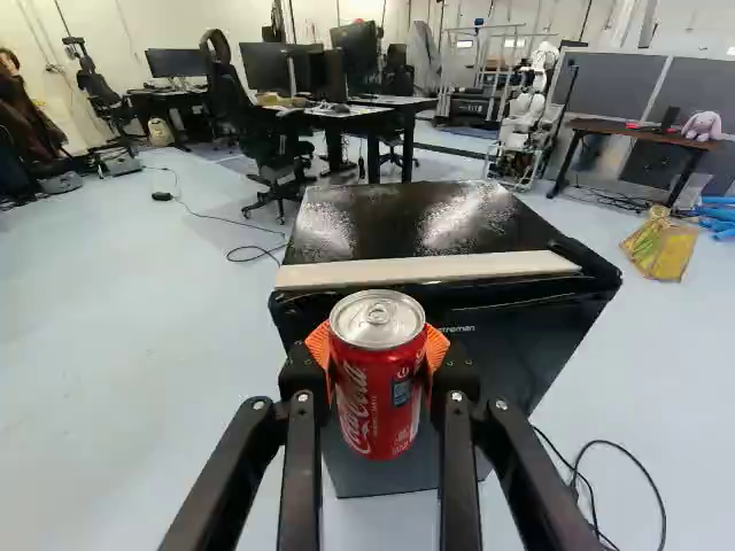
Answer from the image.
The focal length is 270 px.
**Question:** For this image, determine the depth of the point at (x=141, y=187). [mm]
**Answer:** 2967mm

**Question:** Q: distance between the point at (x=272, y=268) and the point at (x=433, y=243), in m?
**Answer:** 1.534m

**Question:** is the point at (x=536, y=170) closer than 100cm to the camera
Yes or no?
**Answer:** No

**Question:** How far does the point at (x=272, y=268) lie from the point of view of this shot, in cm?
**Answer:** 177.2cm

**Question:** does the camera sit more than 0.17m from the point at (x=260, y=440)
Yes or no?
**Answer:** No

